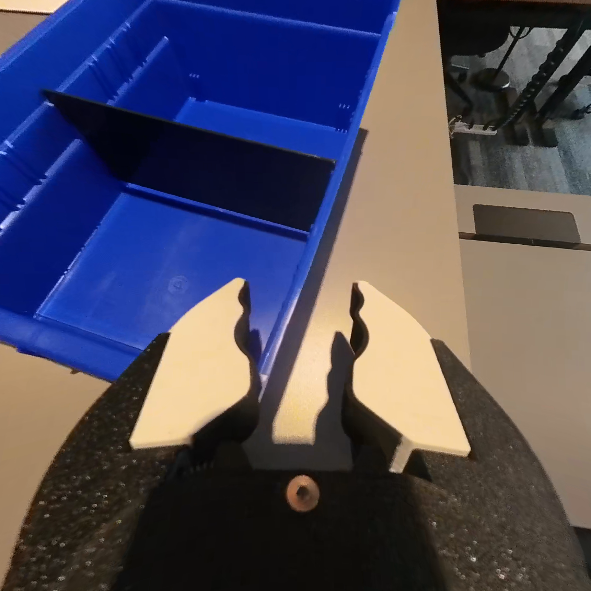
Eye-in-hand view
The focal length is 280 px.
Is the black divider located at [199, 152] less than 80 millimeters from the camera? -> No
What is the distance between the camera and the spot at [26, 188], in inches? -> 7.5 inches from the camera.
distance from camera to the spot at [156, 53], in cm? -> 25.4 centimeters.
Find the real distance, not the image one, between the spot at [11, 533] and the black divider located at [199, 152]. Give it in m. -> Best guess: 0.259 meters.
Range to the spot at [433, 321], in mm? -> 205 millimeters or so.
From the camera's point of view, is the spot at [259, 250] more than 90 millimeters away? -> Yes
